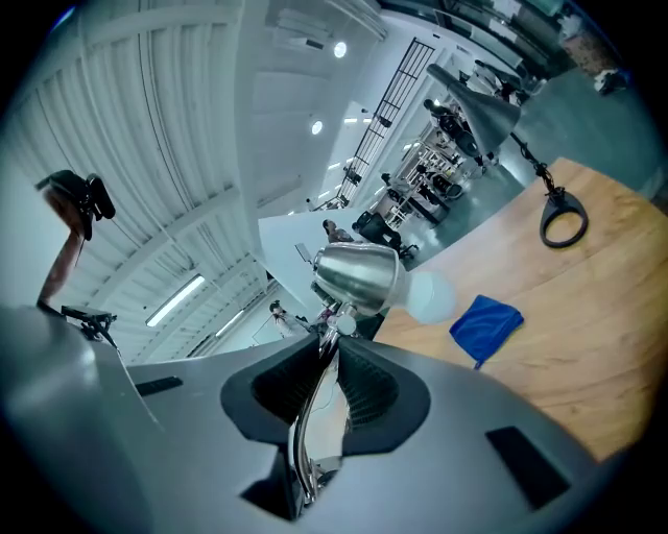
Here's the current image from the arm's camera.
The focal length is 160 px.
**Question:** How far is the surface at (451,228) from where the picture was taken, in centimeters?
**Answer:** Close to 196.1 centimeters.

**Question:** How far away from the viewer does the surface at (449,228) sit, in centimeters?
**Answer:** 200.3 centimeters from the camera.

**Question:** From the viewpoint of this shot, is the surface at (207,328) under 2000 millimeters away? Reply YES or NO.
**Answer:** NO

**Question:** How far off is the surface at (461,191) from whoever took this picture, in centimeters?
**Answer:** That's 224.2 centimeters.

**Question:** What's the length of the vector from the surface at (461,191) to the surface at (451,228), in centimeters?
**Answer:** Straight line: 104.6 centimeters.

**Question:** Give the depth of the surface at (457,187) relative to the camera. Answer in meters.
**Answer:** It's 2.228 meters away.

